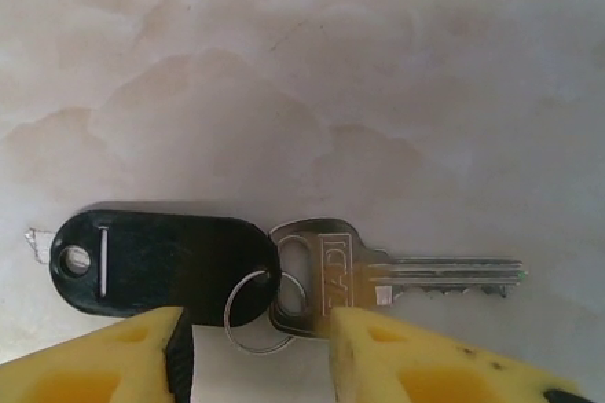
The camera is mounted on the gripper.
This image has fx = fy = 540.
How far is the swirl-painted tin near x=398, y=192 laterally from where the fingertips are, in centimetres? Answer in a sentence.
This photo doesn't show any swirl-painted tin.
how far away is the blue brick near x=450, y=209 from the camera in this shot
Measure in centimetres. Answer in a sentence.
I can't spot any blue brick.
Is my end effector aligned on the keys near x=297, y=262 inside 1.9 cm? (yes/no)
Yes
